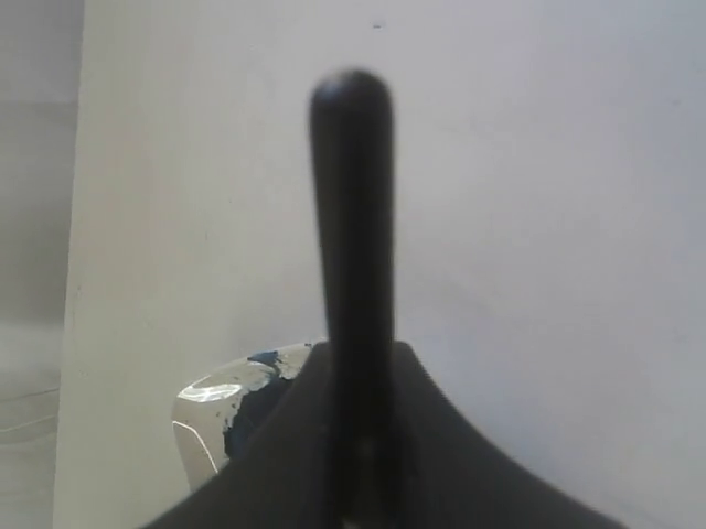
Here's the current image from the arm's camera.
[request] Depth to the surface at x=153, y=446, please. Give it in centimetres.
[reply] 44.1
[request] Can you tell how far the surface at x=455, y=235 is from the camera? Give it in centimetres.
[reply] 19.9
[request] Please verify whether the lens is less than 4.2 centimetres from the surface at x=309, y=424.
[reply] No
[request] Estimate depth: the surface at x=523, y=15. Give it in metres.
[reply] 0.172
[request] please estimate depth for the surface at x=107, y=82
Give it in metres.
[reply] 0.440
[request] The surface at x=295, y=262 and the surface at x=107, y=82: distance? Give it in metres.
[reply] 0.273
